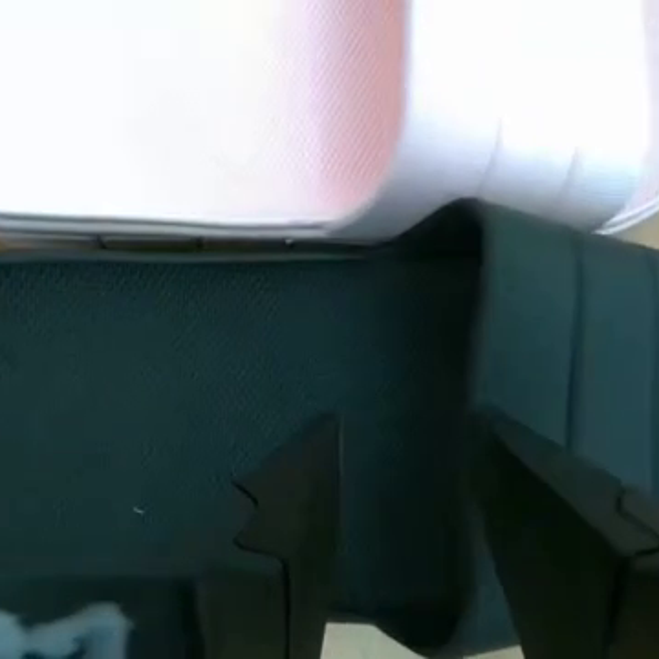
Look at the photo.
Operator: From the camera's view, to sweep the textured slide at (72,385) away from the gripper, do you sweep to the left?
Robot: Yes
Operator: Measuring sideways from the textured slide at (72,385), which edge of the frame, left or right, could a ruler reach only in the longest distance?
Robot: Right
